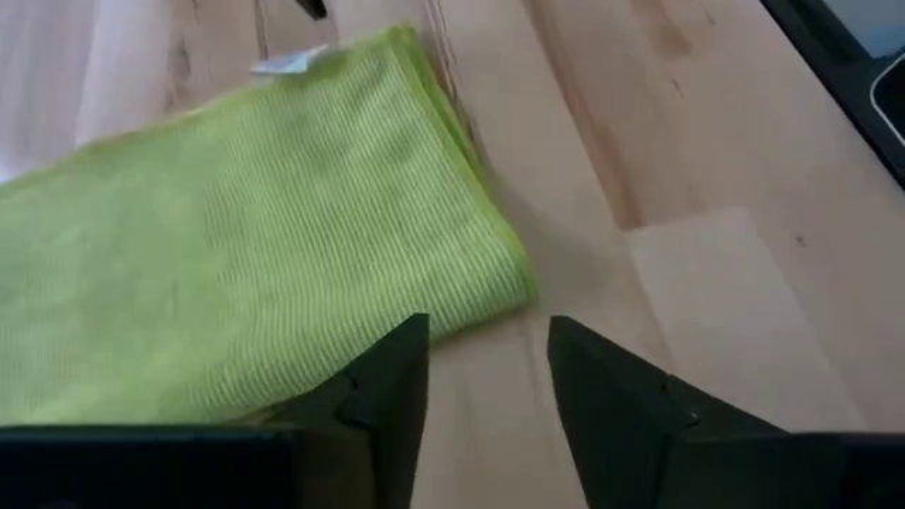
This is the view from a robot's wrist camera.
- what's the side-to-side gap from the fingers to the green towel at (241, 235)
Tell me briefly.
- Something like 9.3 cm to the left.
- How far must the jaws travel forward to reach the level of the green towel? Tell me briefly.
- Still 7.0 cm.
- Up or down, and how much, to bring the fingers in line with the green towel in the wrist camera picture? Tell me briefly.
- 0.4 cm up in the wrist view.
